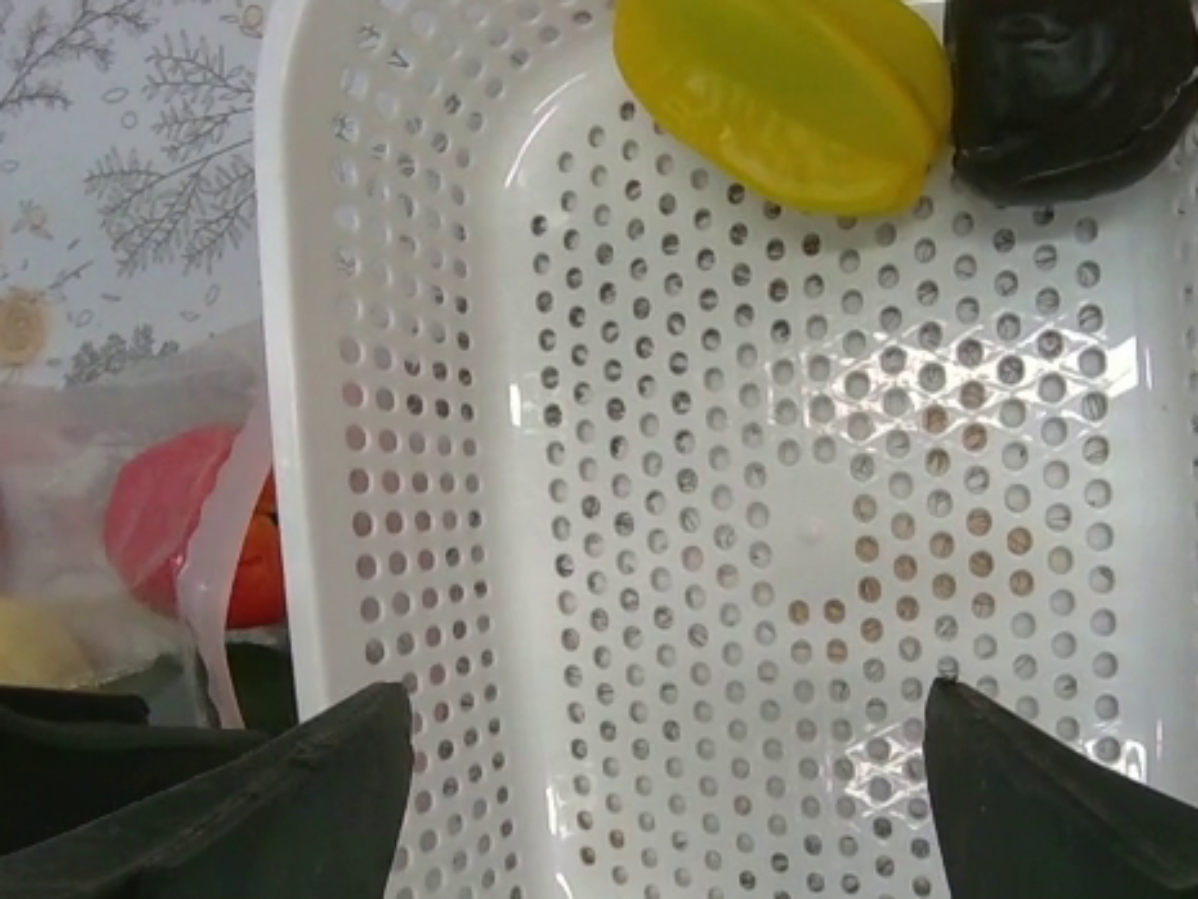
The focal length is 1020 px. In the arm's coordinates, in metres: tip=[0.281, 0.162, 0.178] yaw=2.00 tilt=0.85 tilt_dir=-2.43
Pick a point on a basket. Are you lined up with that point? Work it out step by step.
Basket: pixel (830, 593)
Where the gripper would land if it went straight down: (836, 611)
Offset right in the picture: about -0.002 m
Offset up in the picture: about 0.005 m
Picture right, in the arm's axes = (cos(yaw), sin(yaw)) = (cos(2.00), sin(2.00)) = (-0.416, 0.909)
Picture up, in the arm's axes = (-sin(yaw), cos(yaw)) = (-0.909, -0.416)
Move = offset right * picture right + offset up * picture up = -0.002 * (-0.416, 0.909) + 0.005 * (-0.909, -0.416) = (-0.004, -0.004) m
Goal = tip + move = (0.281, 0.162) + (-0.004, -0.004) = (0.277, 0.158) m
Length of the move = sqrt((-0.004)^2 + (-0.004)^2) = 0.006 m
Lined up (within 0.02 m)? 0.006 < 0.02, so yes
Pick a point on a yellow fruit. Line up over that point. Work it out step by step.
Yellow fruit: pixel (784, 78)
Where the gripper would land if it went straight down: (836, 611)
Offset right in the picture: about -0.006 m
Offset up in the picture: about 0.135 m
Picture right, in the arm's axes = (cos(yaw), sin(yaw)) = (cos(2.00), sin(2.00)) = (-0.416, 0.909)
Picture up, in the arm's axes = (-sin(yaw), cos(yaw)) = (-0.909, -0.416)
Move = offset right * picture right + offset up * picture up = -0.006 * (-0.416, 0.909) + 0.135 * (-0.909, -0.416) = (-0.120, -0.062) m
Goal = tip + move = (0.281, 0.162) + (-0.120, -0.062) = (0.161, 0.100) m
Length of the move = sqrt((-0.120)^2 + (-0.062)^2) = 0.135 m
Lined up to begin with (within 0.02 m)? 0.135 >= 0.02, so no
